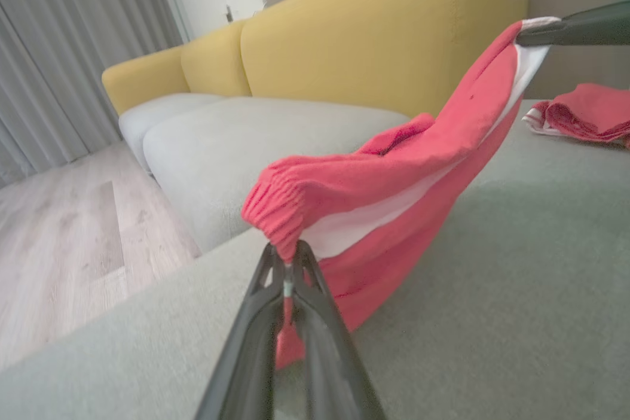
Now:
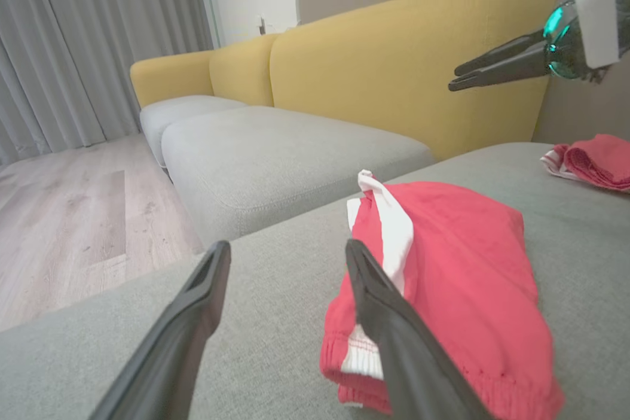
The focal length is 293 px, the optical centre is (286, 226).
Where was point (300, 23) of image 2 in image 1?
[267, 4]
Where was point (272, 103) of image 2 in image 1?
[249, 92]
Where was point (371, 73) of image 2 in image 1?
[344, 49]
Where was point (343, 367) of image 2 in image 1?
moved
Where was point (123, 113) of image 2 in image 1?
[102, 123]
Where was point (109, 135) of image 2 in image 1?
[91, 147]
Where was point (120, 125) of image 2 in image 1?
[101, 136]
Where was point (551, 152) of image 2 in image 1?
[533, 110]
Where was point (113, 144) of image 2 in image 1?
[96, 156]
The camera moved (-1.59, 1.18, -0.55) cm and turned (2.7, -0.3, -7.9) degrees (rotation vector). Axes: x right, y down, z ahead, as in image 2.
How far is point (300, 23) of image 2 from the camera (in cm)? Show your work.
In image 1: (267, 4)
Lens distortion: small
Without the rotation = (267, 4) rotated by (-2.7, 0.3, 7.9) degrees = (298, 25)
Parallax in x = 298 − 300 = -2 px, too small to triangulate
Estimated depth ≈ 161.9 cm
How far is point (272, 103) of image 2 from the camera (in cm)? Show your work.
In image 1: (249, 92)
Lens distortion: small
Without the rotation = (249, 92) rotated by (-2.7, 0.3, 7.9) degrees = (269, 105)
Parallax in x = 269 − 272 = -3 px, too small to triangulate
Estimated depth ≈ 156.7 cm
